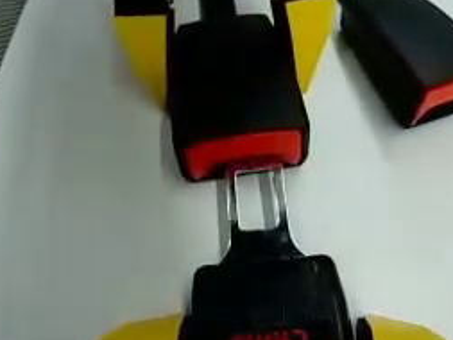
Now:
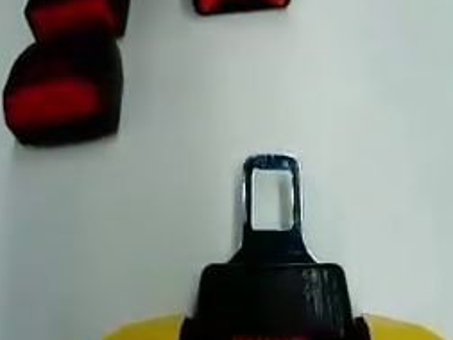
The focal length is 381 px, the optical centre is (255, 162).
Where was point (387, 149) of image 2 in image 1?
out of view
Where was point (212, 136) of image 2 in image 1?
[420, 273]
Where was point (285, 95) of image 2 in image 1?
out of view
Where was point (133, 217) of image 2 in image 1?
out of view
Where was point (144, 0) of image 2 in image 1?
hidden
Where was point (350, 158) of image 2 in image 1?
out of view
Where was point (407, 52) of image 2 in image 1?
out of view
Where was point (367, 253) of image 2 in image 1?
out of view
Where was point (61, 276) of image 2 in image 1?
out of view
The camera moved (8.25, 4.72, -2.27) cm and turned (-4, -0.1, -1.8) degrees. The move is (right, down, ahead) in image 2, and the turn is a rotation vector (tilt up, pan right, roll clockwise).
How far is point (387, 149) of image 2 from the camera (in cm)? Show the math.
Same point in image 1: out of view, so can't triangulate
Depth by eye ≈ 16.1 cm
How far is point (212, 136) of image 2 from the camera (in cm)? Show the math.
Same point in image 1: (420, 273)
Lens distortion: too large to triangulate
Depth by eye ≈ 16.2 cm
